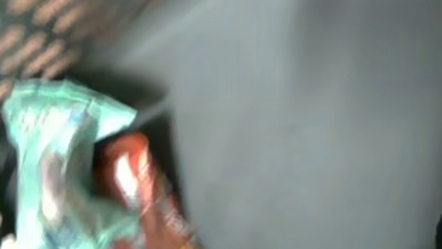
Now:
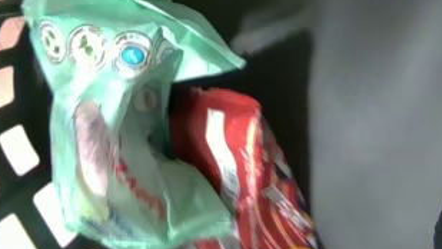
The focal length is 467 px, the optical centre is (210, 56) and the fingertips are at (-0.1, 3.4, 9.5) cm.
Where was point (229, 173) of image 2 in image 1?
[133, 192]
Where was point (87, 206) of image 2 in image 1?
[46, 226]
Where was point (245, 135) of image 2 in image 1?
[141, 162]
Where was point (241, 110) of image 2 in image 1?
[137, 147]
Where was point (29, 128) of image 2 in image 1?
out of view
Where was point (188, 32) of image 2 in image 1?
[103, 104]
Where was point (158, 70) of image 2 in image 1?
[87, 128]
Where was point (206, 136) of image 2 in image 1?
[117, 174]
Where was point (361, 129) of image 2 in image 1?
[206, 160]
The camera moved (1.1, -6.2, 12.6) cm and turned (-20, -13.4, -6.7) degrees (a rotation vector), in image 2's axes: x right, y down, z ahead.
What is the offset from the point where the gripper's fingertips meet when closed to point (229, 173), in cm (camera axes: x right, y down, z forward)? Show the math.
Match in image 1: (133, 192)
Lens distortion: small
With the camera's turn undone = (133, 192) rotated by (20, 13.4, 6.7) degrees = (239, 21)
Disparity in y = 21 - 173 = -152 px
Pixels from centre = 21 - 56 = -35 px
Depth = (focal length × move down - pixels from centre × move ahead) / disparity = (467 × (-6.2) - (-35) × 12.6) / (-152) = (-2895.4 - (-441)) / (-152) = -2454.4 / (-152) = 16.1 cm
Right of the camera = (x - centre x) × depth / focal length = (229 - 210) × 16.1 / 467 = 0.7 cm
Down from the camera = (y - centre y) × depth / focal length = (173 - 56) × 16.1 / 467 = 4.0 cm
Offset = (right, down, depth) - fingertips = (0.7, 4.0, 16.1) - (-0.1, 3.4, 9.5) = (0.8, 0.6, 6.6) cm
Between the fingers? no
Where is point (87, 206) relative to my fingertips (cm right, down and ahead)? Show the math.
Match in image 1: (46, 226)
Lens distortion: small
With the camera's turn undone = (46, 226) rotated by (20, 13.4, 6.7) degrees = (160, 40)
Disparity in y = 40 - 206 = -166 px
Pixels from centre = 40 - 56 = -16 px
Depth = (focal length × move down - pixels from centre × move ahead) / disparity = (467 × (-6.2) - (-16) × 12.6) / (-166) = (-2895.4 - (-201.6)) / (-166) = -2693.8 / (-166) = 16.2 cm
Right of the camera = (x - centre x) × depth / focal length = (87 - 210) × 16.2 / 467 = -4.3 cm
Down from the camera = (y - centre y) × depth / focal length = (206 - 56) × 16.2 / 467 = 5.2 cm
Offset = (right, down, depth) - fingertips = (-4.3, 5.2, 16.2) - (-0.1, 3.4, 9.5) = (-4.2, 1.8, 6.7) cm
Between the fingers? no
